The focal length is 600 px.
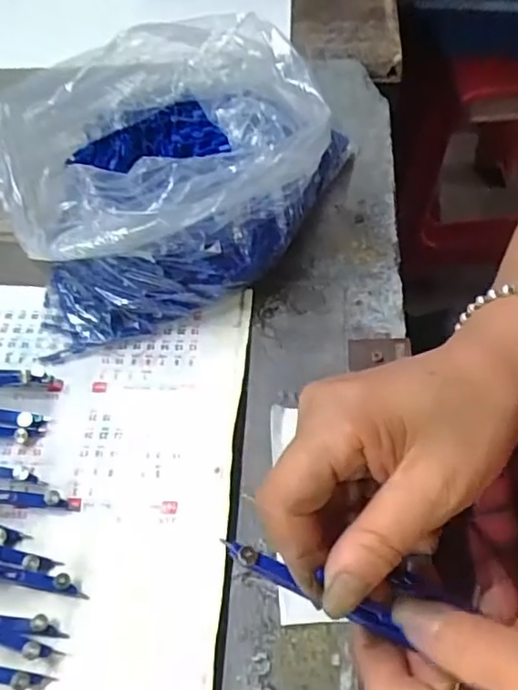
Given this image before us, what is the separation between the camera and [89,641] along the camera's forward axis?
0.289m

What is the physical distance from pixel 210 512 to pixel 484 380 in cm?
16.3

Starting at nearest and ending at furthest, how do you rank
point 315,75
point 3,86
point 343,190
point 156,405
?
point 156,405, point 343,190, point 315,75, point 3,86

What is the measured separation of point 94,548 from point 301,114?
0.952 feet

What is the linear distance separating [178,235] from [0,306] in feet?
0.480

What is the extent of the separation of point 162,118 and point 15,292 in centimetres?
15.9

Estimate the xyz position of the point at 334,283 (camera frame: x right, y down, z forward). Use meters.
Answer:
(0.049, -0.040, 0.392)

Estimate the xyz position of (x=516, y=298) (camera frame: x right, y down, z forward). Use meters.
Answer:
(0.112, -0.020, 0.261)

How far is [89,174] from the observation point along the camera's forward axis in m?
0.348

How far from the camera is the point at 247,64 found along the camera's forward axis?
15.81 inches

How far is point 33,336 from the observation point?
391 mm

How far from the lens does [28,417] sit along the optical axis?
1.144 feet

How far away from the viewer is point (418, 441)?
20.8 cm

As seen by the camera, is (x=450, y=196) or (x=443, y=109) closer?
(x=443, y=109)

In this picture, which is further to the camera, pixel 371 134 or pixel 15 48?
pixel 15 48

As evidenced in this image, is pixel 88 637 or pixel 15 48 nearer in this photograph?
pixel 88 637

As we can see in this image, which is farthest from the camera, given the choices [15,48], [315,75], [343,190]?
[15,48]

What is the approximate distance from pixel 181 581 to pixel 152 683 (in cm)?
4.5

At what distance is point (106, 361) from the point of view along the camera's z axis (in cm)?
37.3

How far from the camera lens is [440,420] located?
208 mm

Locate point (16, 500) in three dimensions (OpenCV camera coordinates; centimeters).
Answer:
(-12.8, 8.3, 32.3)

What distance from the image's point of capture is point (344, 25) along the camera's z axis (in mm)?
554

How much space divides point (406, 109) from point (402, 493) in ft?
2.274
